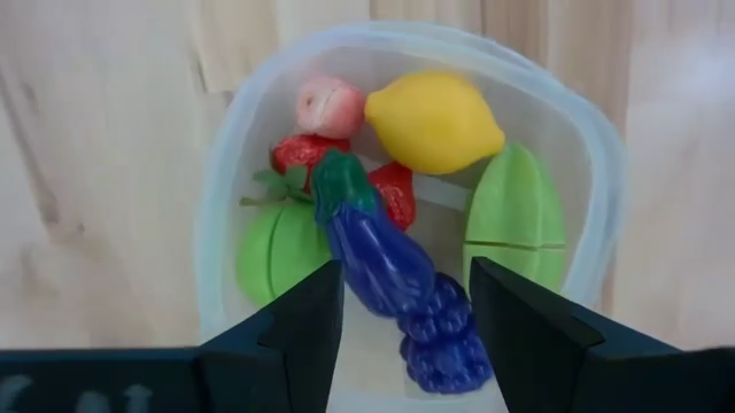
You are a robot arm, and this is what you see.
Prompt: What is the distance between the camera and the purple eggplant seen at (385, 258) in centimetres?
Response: Measured from the camera, the purple eggplant seen at (385, 258) is 14.2 cm away.

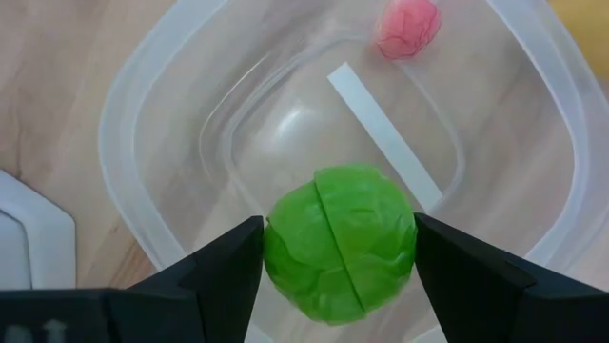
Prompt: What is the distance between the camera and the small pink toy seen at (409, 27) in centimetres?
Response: Measured from the camera, the small pink toy seen at (409, 27) is 13.2 cm away.

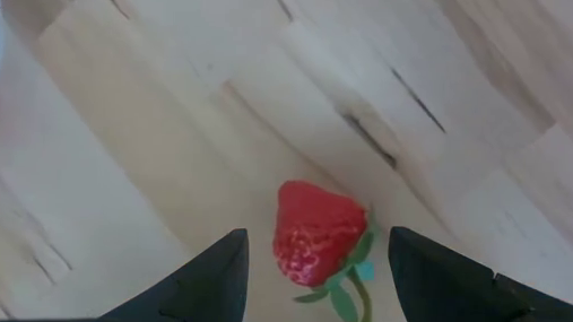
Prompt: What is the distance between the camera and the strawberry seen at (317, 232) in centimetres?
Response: Measured from the camera, the strawberry seen at (317, 232) is 11.3 cm away.

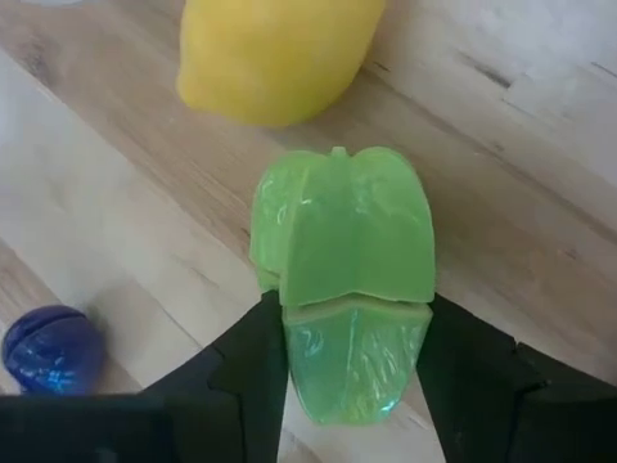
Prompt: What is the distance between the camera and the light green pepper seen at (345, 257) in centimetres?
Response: Measured from the camera, the light green pepper seen at (345, 257) is 8.8 cm away.

